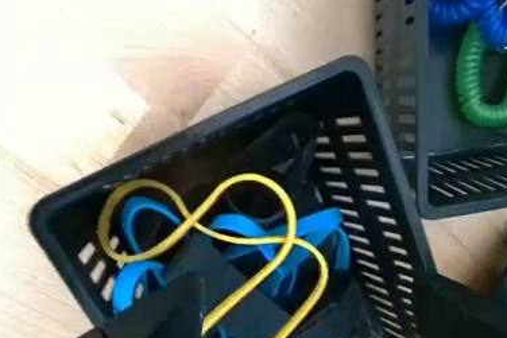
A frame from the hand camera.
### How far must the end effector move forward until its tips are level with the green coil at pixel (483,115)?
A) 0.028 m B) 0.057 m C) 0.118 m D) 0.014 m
C

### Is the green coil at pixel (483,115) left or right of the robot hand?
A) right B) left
A

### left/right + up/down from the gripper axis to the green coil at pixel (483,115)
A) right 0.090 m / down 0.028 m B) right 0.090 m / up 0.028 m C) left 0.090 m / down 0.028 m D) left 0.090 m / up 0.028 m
B

